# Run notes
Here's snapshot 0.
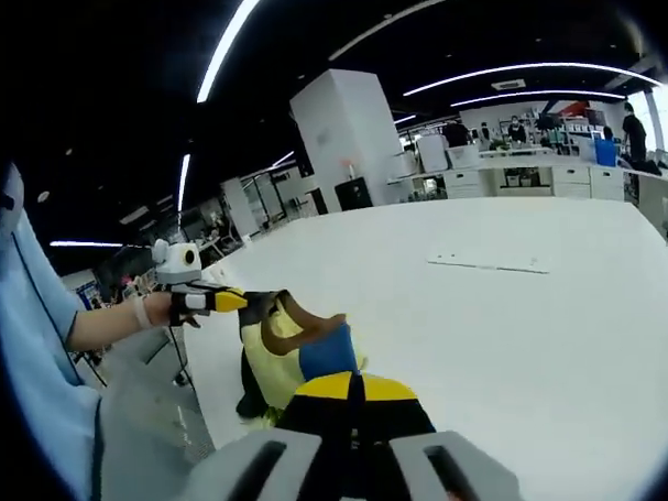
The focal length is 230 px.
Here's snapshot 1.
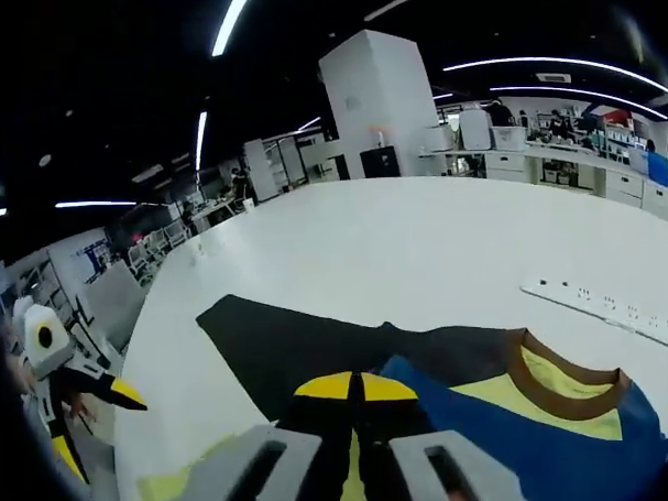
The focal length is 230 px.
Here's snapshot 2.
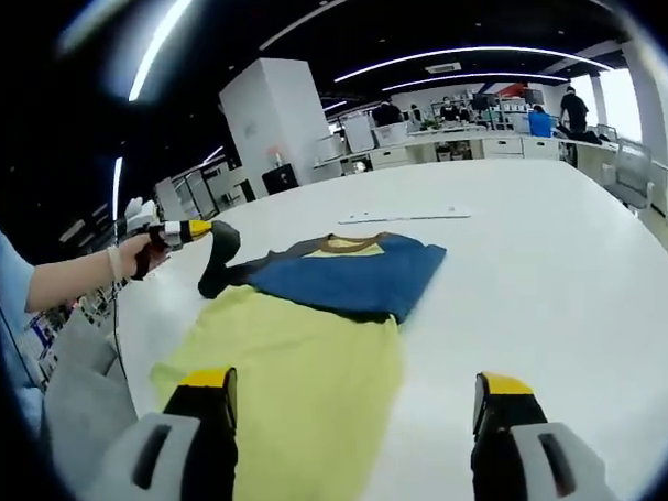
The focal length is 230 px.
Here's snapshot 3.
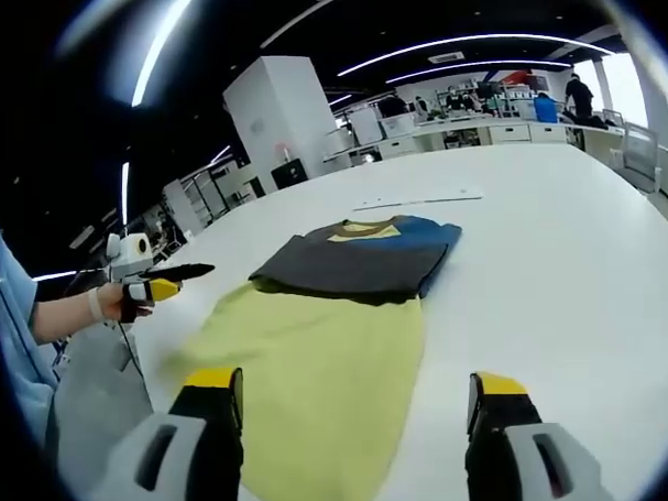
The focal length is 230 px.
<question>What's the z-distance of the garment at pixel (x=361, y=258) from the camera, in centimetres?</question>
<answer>31 centimetres.</answer>
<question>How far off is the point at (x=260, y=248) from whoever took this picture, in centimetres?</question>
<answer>56 centimetres.</answer>
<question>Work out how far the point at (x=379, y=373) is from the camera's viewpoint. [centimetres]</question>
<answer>16 centimetres.</answer>
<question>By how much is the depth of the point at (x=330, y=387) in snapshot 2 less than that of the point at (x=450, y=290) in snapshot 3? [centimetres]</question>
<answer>4 centimetres.</answer>
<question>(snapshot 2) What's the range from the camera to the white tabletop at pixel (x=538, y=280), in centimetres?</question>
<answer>19 centimetres.</answer>
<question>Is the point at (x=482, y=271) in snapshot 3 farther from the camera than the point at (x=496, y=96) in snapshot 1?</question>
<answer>No.</answer>
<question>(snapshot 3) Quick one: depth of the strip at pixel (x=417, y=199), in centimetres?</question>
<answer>45 centimetres.</answer>
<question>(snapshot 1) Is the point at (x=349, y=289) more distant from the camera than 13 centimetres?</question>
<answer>Yes.</answer>
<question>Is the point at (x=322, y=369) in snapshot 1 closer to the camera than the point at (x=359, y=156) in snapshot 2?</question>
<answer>Yes.</answer>
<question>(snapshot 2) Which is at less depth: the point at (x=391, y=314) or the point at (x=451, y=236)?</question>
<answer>The point at (x=391, y=314).</answer>
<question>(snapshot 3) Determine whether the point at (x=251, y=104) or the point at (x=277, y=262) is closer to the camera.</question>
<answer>The point at (x=277, y=262).</answer>
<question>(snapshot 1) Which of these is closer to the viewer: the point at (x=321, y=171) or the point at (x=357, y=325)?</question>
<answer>The point at (x=357, y=325).</answer>
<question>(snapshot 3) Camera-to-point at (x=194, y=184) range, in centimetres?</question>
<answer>508 centimetres.</answer>
